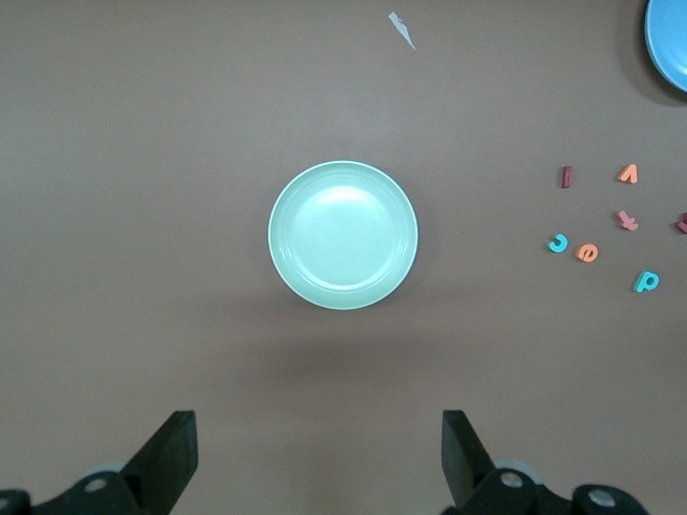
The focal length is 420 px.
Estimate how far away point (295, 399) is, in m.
0.61
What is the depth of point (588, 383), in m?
0.61
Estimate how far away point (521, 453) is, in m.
0.62
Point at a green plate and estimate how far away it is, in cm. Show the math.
Location: (341, 231)
Opposite edges: (268, 235), (417, 235)
Apparent size = 417 − 268 = 149 px
True size ≈ 19.6 cm
Depth = focal length × true size ÷ apparent size = 420 × 19.6 ÷ 149 = 55.2 cm
